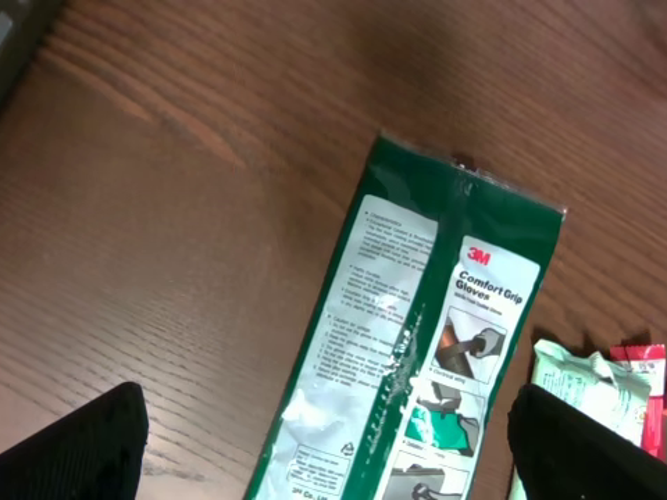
**In the camera image, which one lacks the other on its right side: the red sachet at x=641, y=359 or the packet at x=446, y=245?**
The red sachet

**In the camera image, which one lacks the other on its left side: the red sachet at x=641, y=359 or the packet at x=446, y=245?**
The packet

**Printing this photo line by line beginning at the top, would the red sachet at x=641, y=359 start printing later than the packet at x=446, y=245?**
Yes

